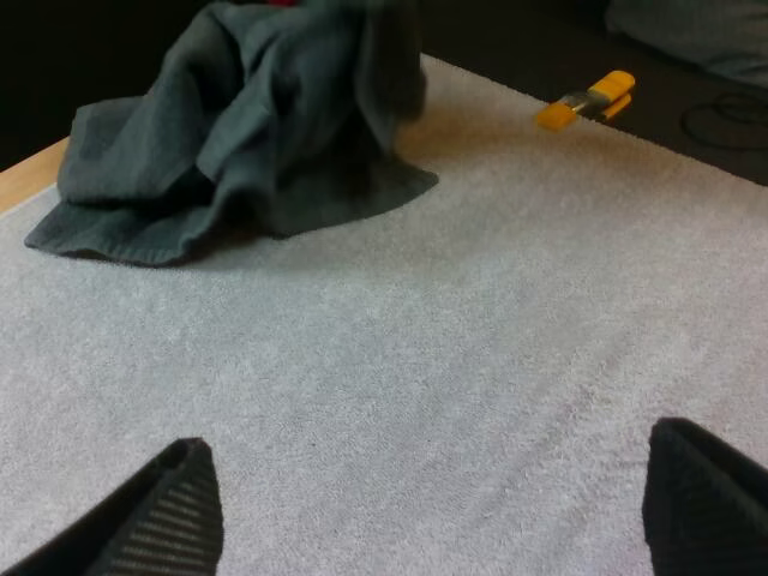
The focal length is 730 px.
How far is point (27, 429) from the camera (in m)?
0.45
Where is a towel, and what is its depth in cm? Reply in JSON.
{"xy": [262, 129], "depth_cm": 51.7}
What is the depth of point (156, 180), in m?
0.54
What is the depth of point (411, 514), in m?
0.41
